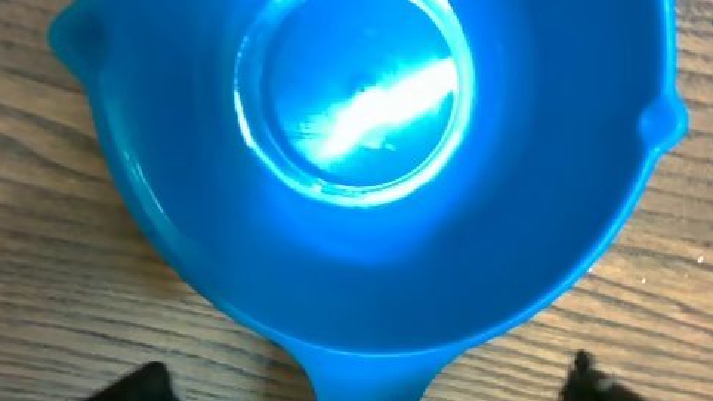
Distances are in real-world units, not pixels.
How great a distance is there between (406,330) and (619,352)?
0.095 m

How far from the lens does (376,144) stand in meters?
0.112

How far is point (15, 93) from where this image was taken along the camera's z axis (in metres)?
0.106

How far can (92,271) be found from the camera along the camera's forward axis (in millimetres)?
115

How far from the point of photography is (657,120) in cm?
7.2

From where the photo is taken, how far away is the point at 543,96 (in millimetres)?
95

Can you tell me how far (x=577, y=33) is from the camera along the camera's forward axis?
0.085 meters

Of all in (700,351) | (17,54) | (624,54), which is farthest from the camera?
(700,351)

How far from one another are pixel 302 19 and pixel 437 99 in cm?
3.5

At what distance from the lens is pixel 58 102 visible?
10.8 cm

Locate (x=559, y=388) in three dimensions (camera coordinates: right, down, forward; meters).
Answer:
(0.062, 0.057, 0.141)

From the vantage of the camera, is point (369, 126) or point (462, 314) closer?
point (462, 314)

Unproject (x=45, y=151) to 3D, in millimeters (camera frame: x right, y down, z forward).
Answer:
(-69, -11, 109)

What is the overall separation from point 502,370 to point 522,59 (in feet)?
0.287

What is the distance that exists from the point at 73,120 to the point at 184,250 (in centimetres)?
5.7

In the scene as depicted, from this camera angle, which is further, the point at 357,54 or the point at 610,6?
the point at 357,54

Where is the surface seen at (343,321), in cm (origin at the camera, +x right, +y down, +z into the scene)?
(-0.2, 2.1, 8.4)

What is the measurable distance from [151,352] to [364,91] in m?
0.083

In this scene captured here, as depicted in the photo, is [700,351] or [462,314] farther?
[700,351]

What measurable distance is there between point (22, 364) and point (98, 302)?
2.4cm

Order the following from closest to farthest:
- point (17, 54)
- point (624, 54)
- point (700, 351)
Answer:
point (624, 54), point (17, 54), point (700, 351)

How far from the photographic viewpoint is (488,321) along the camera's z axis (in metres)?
0.081

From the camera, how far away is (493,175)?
0.344ft
